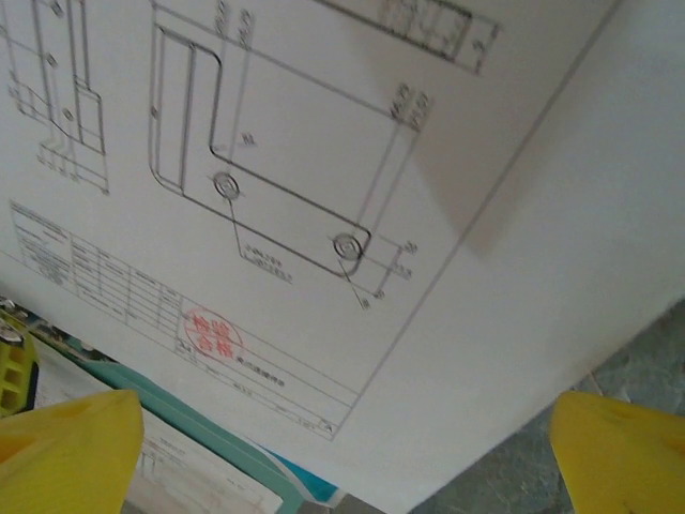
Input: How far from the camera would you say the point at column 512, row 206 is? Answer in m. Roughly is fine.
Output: 0.09 m
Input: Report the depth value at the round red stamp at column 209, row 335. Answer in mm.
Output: 157 mm
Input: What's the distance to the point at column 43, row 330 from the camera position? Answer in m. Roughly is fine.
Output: 0.21 m
